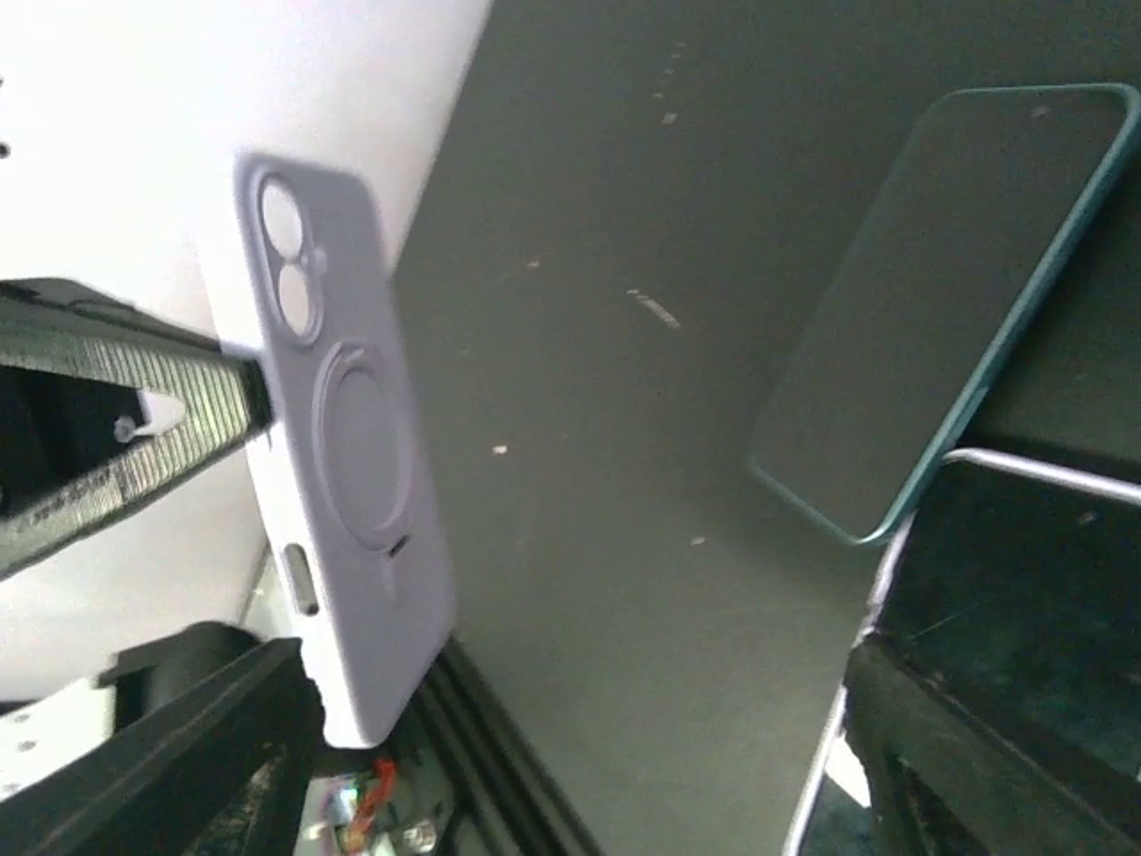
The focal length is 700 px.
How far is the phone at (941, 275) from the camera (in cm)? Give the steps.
True size: about 15.1 cm
Edges: (802, 509), (1053, 88)
Apparent size = sqrt((1053 - 802)^2 + (509 - 88)^2) = 490 px
Depth = focal length * true size / apparent size = 700 * 15.1 / 490 = 21.6 cm
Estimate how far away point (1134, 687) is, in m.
0.167
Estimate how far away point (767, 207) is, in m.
0.295
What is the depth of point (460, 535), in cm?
42.9
